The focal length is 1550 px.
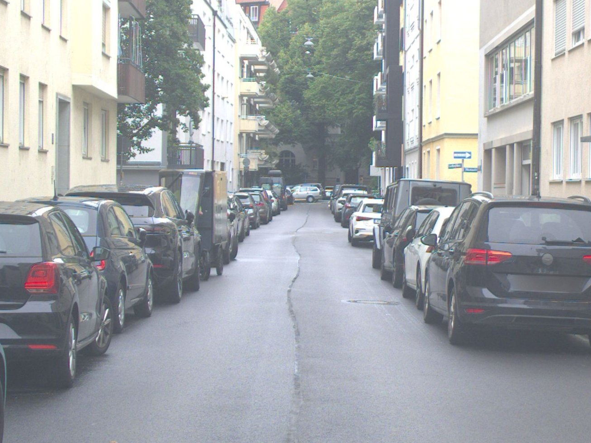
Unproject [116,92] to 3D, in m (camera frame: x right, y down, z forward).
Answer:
(-5.03, -3.60, 43.47)

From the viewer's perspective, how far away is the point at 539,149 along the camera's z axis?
1577 inches

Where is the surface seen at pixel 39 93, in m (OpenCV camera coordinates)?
(-5.57, -2.78, 33.74)

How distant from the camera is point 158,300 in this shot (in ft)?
62.5

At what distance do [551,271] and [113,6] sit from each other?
1071 inches

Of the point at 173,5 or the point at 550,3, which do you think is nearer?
the point at 550,3

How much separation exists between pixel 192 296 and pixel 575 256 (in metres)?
7.30

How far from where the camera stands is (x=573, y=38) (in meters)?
35.0

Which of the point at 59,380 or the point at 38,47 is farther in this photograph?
the point at 38,47

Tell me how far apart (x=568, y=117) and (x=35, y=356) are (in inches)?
972

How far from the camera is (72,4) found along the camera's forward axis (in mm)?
37640

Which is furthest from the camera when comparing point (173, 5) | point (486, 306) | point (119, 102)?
point (173, 5)

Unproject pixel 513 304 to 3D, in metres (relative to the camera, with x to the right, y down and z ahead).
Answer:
(2.22, 0.84, 15.80)

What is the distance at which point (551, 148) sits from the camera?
120ft

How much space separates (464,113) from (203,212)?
37.6 metres

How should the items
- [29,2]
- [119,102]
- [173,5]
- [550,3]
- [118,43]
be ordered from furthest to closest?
[173,5] → [119,102] → [118,43] → [550,3] → [29,2]

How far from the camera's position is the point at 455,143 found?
66.3 meters

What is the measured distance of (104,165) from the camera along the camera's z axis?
43.5 meters

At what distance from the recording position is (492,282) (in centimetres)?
1591

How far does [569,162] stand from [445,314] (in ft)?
54.8

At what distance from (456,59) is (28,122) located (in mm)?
35899

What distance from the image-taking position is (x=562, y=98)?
35.7 metres

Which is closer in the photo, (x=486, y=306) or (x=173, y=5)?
(x=486, y=306)
